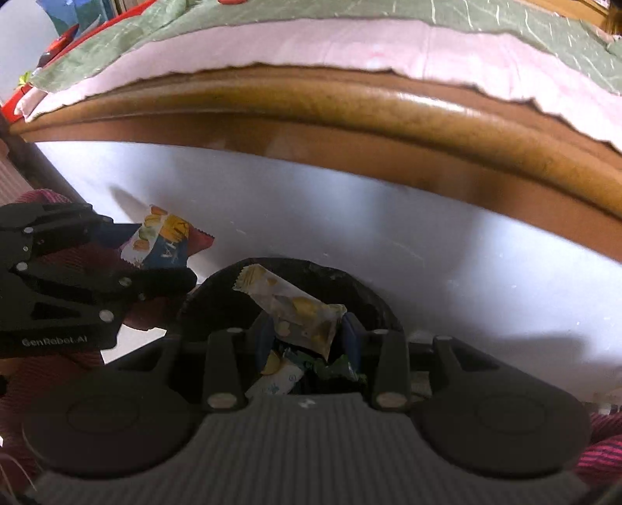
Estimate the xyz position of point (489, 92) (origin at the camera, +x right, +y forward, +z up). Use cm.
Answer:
(7.1, 8.4, 6.1)

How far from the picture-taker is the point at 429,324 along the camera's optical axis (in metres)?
0.357

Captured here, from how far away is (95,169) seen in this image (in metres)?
0.395

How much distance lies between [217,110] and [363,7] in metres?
0.127

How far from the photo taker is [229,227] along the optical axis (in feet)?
1.175

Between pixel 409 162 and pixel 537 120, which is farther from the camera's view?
pixel 409 162

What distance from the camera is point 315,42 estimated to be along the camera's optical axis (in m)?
0.115

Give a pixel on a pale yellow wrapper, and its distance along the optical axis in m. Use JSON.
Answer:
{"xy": [299, 306], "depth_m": 0.136}

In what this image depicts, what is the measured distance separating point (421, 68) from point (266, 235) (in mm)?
265

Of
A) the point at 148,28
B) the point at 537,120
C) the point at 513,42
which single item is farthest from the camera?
the point at 148,28

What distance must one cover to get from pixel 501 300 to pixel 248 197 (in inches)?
10.79

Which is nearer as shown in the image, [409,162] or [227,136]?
[409,162]

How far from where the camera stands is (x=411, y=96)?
0.096 m

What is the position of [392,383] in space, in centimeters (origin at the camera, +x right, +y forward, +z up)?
(2.0, 6.1, -3.2)

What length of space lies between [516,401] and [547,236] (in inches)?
6.47

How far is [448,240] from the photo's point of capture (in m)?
0.209

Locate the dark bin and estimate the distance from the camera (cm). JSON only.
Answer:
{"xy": [350, 283], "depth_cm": 32.6}

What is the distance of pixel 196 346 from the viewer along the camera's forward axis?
0.276 ft

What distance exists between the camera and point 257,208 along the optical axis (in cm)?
28.9
